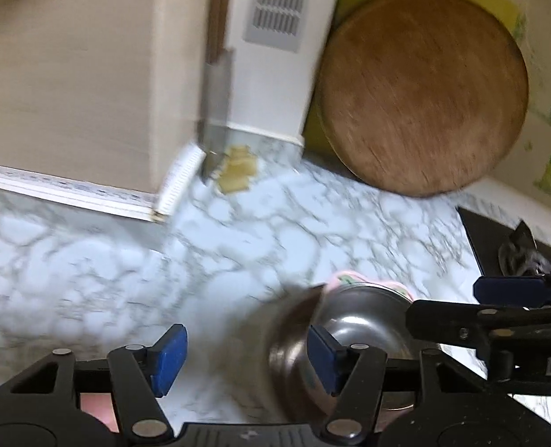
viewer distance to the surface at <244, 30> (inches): 16.8
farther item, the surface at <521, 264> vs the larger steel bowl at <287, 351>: surface at <521, 264>
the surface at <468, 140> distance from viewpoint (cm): 49.4
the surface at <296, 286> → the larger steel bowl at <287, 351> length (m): 0.104
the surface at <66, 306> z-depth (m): 0.289
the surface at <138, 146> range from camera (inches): 11.6
